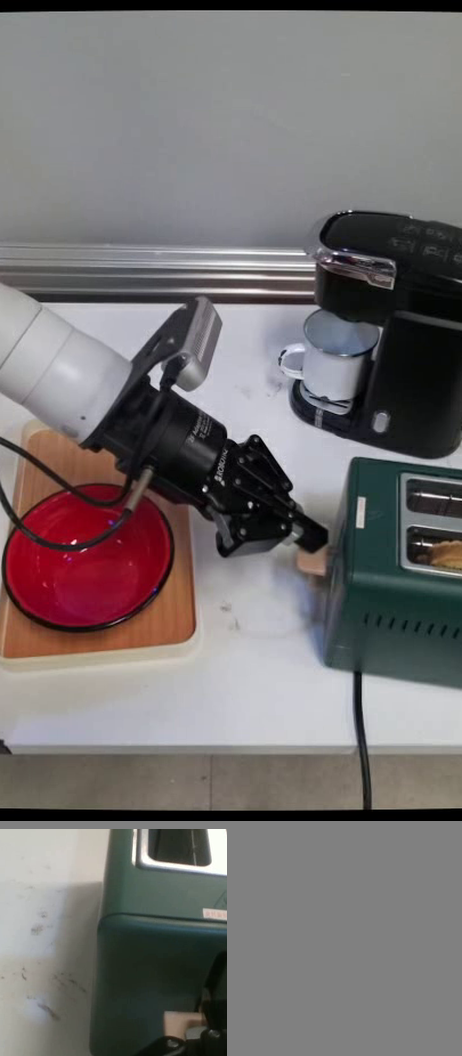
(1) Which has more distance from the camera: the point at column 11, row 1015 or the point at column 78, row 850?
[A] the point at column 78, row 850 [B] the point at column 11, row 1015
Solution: [A] the point at column 78, row 850
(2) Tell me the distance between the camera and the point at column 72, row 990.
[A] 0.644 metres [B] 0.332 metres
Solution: [B] 0.332 metres
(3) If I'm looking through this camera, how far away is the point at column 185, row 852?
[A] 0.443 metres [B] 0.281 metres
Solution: [B] 0.281 metres
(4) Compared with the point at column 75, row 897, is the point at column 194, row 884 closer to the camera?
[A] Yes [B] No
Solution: [A] Yes
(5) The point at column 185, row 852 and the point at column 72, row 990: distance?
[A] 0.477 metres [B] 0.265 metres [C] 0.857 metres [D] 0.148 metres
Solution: [D] 0.148 metres
